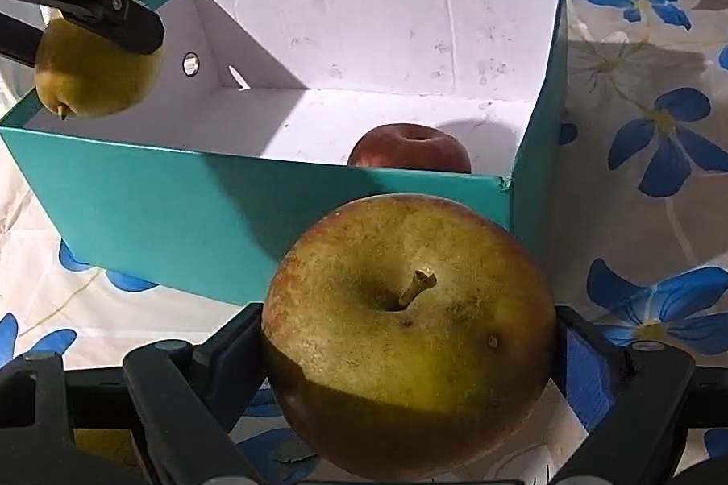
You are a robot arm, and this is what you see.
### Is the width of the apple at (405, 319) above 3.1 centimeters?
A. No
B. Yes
B

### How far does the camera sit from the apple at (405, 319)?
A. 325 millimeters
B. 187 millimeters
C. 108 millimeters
C

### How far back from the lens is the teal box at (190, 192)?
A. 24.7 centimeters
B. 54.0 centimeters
A

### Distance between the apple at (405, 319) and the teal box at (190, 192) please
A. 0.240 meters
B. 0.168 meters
B

